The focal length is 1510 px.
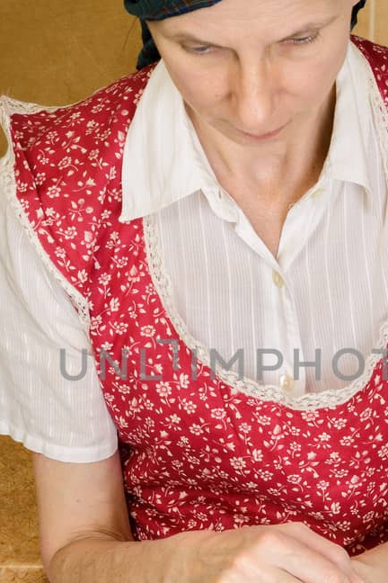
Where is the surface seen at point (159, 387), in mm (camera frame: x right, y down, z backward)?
(-26, 71, -1115)

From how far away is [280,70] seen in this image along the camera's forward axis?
973 millimetres

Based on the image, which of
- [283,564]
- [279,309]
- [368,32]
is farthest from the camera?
[368,32]

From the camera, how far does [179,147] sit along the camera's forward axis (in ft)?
3.60

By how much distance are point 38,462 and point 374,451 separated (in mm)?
270

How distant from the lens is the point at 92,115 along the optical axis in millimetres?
1158

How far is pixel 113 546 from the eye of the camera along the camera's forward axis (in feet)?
3.72

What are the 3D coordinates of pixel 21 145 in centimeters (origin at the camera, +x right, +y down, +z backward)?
(-13, -11, -115)

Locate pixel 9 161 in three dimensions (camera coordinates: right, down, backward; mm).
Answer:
(-137, -96, -1137)

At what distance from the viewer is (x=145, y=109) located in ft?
3.70

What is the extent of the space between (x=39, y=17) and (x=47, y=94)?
0.09 metres

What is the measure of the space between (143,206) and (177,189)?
0.03 meters

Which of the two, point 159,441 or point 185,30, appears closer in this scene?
point 185,30

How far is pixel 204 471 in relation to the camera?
1165 millimetres

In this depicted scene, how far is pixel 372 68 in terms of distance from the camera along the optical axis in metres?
1.14

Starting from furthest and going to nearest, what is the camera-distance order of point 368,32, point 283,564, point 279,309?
point 368,32, point 279,309, point 283,564

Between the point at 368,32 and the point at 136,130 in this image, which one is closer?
the point at 136,130

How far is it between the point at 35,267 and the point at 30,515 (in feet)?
1.29

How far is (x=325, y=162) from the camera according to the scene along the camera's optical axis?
1.11 metres

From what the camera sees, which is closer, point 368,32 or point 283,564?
point 283,564

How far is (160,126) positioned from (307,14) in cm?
19

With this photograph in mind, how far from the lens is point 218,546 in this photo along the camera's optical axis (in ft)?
3.28

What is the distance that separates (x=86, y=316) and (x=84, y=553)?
0.18 metres
